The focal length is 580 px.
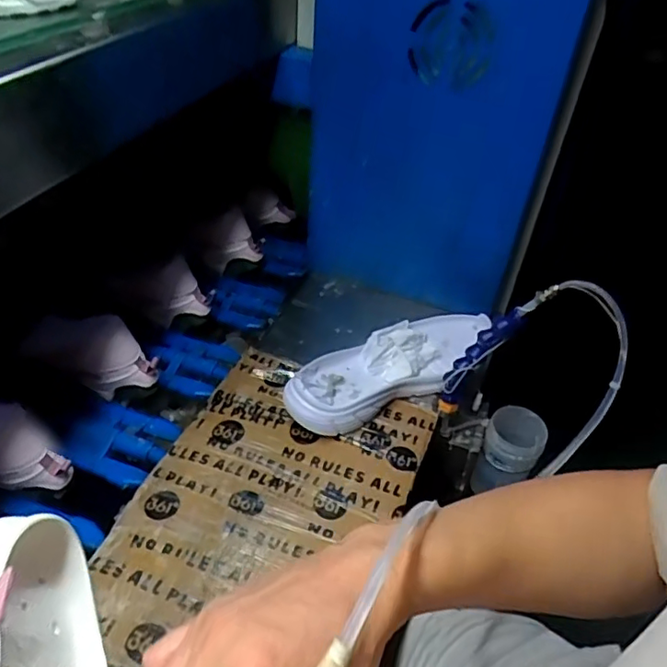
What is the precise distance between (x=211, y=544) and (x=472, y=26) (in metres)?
0.56

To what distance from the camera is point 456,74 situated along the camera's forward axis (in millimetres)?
656

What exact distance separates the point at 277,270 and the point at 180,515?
0.47 m

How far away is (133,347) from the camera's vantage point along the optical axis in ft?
2.22

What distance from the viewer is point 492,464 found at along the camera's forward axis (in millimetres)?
728

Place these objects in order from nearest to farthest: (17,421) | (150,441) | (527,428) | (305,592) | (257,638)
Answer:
(257,638) < (305,592) < (17,421) < (150,441) < (527,428)

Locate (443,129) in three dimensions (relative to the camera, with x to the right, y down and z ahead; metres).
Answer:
(0.152, -0.281, 0.792)

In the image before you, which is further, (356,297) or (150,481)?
(356,297)

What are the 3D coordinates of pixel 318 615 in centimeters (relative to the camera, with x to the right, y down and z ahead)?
(-0.7, 12.9, 26.4)

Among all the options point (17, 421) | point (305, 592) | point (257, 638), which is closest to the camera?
point (257, 638)

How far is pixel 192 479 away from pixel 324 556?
1.032 ft

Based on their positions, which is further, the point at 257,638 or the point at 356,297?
the point at 356,297

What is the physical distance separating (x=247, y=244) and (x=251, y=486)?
420mm

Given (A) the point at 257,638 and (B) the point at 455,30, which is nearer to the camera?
(A) the point at 257,638

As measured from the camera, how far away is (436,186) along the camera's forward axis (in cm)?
93.9

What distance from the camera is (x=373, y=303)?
33.30 inches

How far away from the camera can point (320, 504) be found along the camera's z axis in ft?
1.87

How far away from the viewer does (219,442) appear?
62.2cm

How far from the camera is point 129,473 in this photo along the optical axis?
0.64 m

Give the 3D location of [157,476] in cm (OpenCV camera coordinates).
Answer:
(-18.0, 14.6, 59.3)

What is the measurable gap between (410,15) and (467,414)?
0.48m

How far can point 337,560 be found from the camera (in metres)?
0.30

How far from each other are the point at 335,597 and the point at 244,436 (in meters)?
0.37
